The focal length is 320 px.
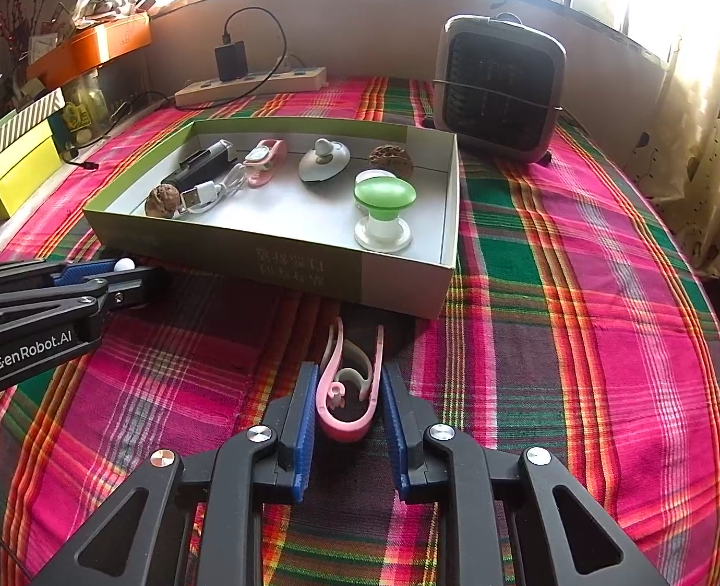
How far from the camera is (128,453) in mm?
101

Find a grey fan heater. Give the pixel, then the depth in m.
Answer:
(500, 87), 0.213 m

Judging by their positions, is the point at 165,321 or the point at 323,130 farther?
the point at 323,130

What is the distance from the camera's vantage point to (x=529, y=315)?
153 mm

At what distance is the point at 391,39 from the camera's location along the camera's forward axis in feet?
1.37

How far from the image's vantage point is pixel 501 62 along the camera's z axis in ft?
0.65

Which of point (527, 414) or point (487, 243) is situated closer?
point (527, 414)

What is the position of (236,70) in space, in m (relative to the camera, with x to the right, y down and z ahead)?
(-0.195, -0.358, 0.397)

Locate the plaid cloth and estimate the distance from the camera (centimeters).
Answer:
(583,306), 15.6 centimeters

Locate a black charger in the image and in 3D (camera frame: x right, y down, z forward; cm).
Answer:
[230, 61], at (-20.1, -36.9, 38.3)

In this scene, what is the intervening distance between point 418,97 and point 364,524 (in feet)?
1.57

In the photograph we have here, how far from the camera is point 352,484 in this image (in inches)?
4.06

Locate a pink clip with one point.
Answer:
[346,424]

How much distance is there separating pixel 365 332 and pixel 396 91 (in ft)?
1.37

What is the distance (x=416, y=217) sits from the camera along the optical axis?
0.20 m

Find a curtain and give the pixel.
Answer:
(703, 150)

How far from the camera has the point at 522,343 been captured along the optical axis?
0.14 meters

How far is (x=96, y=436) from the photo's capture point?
0.335 feet

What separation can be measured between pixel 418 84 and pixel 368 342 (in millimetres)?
488

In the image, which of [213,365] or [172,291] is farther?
[172,291]

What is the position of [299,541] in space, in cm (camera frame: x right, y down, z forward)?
(-2.0, 8.9, 8.8)

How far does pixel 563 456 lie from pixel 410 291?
0.338ft
